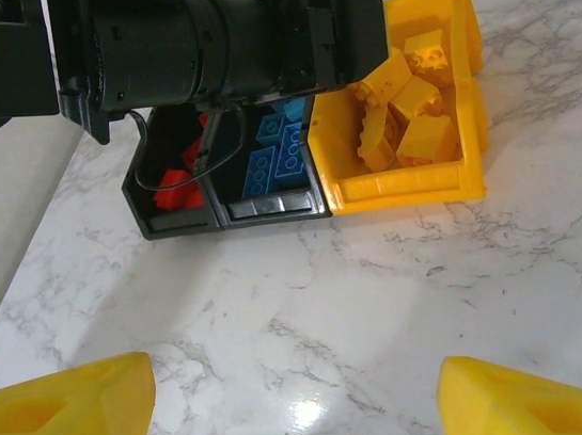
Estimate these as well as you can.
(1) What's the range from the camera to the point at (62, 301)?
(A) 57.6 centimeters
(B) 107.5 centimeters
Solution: (A)
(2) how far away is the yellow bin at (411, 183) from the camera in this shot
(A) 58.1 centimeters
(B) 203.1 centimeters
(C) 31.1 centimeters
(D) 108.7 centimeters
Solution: (C)
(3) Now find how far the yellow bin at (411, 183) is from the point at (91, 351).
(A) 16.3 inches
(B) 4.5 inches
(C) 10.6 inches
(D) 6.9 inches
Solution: (A)
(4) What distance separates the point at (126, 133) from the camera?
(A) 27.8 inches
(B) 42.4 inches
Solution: (A)
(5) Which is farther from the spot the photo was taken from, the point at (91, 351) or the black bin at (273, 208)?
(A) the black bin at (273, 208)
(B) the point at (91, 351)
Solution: (B)
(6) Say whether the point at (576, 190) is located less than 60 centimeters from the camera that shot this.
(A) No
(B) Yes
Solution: (B)
